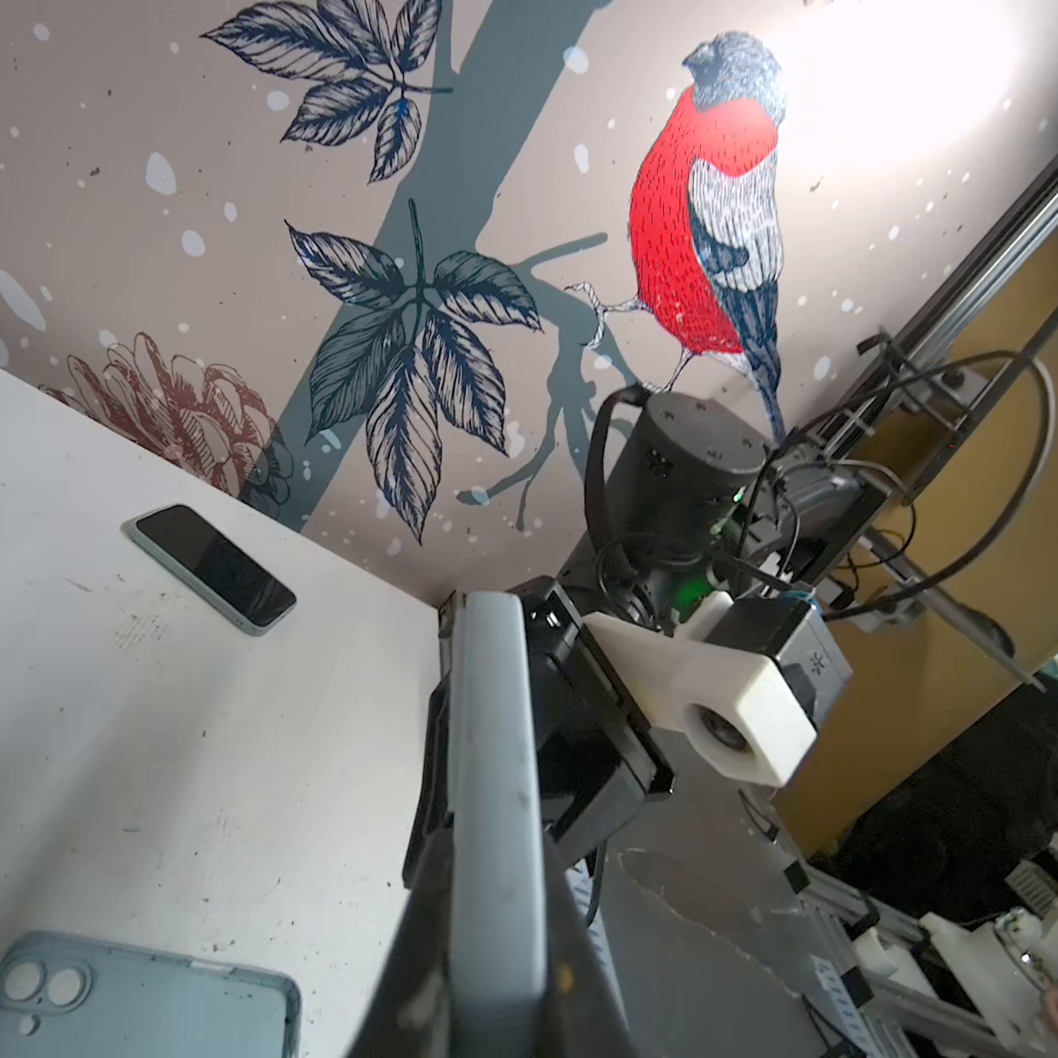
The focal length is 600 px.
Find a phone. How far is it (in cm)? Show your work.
Location: (174, 534)
Endpoints: (149, 514), (277, 619)
Size in the image = sqrt((277 - 149)**2 + (619 - 514)**2) = 166 px
True size ~ 14.8 cm
Distance = focal length * true size / size in the image = 600 * 14.8 / 166 = 53.5 cm
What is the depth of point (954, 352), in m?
0.743
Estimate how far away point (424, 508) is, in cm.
76.8
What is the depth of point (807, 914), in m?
0.742
